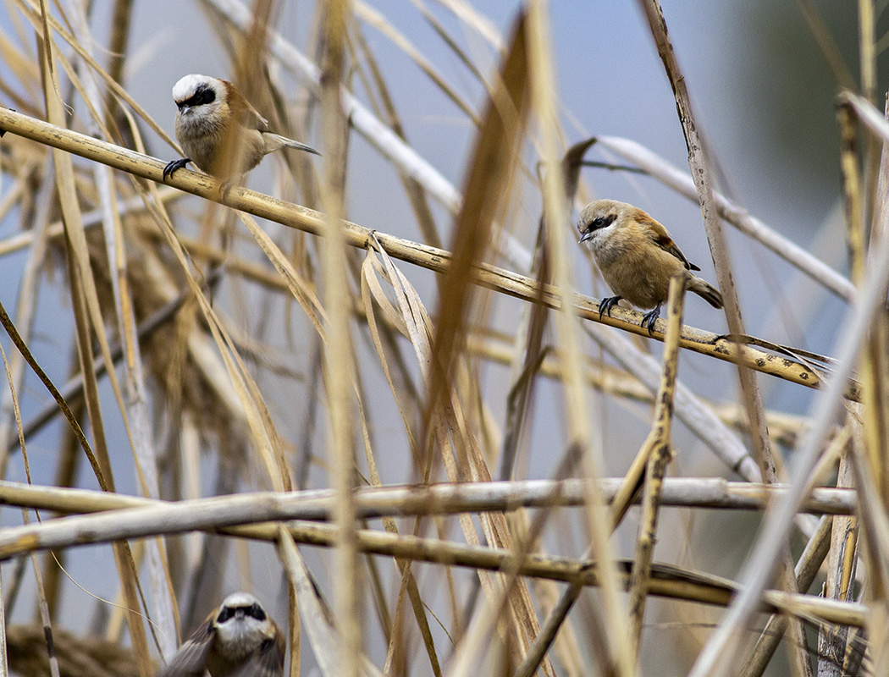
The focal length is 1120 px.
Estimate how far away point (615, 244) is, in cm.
66.7
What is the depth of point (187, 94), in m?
0.640
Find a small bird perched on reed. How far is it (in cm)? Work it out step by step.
Position in the image: (220, 128)
Edge pixels: (173, 96), (318, 155)
Size in pixels = √((318 - 173)² + (155 - 96)²) = 157 px
Actual size ≈ 8.7 cm
Distance from the camera = focal length × actual size / size in pixels = 1120 × 8.7 / 157 = 62.1 cm
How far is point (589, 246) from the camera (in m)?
0.686
